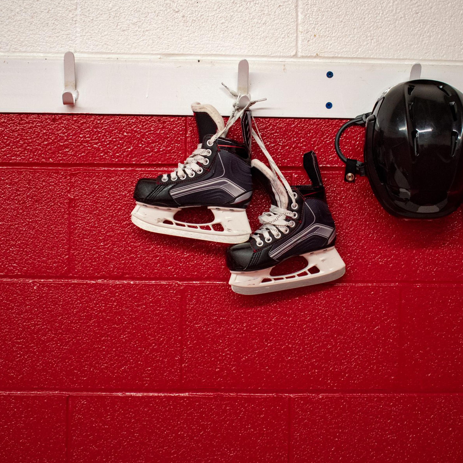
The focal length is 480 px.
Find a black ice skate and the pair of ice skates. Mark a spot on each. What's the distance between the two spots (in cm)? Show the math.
Black ice skate: at (288, 235), depth ≈ 85.1 cm
Pair of ice skates: at (230, 200), depth ≈ 85.2 cm
Difference across the image ≈ 12.0 cm
Depth difference = 85.2 − 85.1 = 0.1 cm
Distance = √(difference across the image² + depth difference²) = √(12.0² + 0.1²) = 12.0 cm
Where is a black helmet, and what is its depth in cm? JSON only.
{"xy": [419, 150], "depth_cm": 80.8}
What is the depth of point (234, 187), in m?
0.850
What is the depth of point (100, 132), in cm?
89.0
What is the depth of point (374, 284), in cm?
90.2
